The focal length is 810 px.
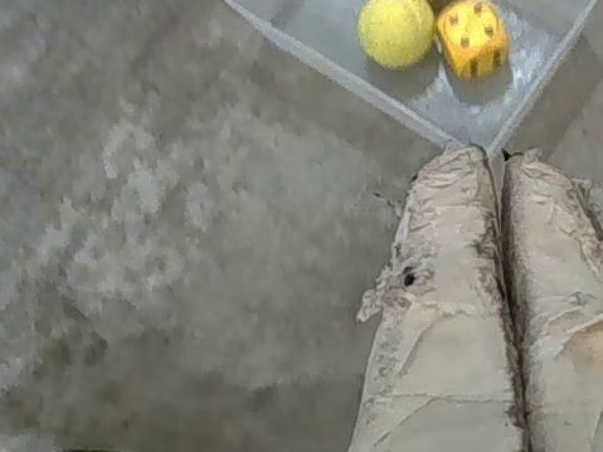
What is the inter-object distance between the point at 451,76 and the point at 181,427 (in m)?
0.381

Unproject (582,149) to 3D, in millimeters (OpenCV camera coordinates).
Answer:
(240, -66, 665)

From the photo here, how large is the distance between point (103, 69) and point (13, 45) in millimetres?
100

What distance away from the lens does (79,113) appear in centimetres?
79.3

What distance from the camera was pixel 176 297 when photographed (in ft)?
2.390

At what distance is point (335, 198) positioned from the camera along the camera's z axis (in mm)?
712

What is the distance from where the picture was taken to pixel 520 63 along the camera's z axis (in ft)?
2.271

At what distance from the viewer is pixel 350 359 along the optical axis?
67.9cm

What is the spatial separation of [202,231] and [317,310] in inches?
5.05

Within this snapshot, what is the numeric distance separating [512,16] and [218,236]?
326 mm

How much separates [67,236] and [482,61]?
0.402 meters

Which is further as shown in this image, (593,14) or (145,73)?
(145,73)

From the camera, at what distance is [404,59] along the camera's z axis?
0.681 metres

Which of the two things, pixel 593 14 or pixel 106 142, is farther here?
pixel 106 142

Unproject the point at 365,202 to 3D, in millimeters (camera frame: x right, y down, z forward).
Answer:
(57, -21, 704)

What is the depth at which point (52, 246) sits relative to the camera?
30.29 inches

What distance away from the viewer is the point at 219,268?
2.377ft

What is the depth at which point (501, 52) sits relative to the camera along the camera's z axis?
0.668 m

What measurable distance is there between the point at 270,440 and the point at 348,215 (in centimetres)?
19.9

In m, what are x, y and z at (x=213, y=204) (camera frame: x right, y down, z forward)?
(-0.075, -0.019, 0.739)
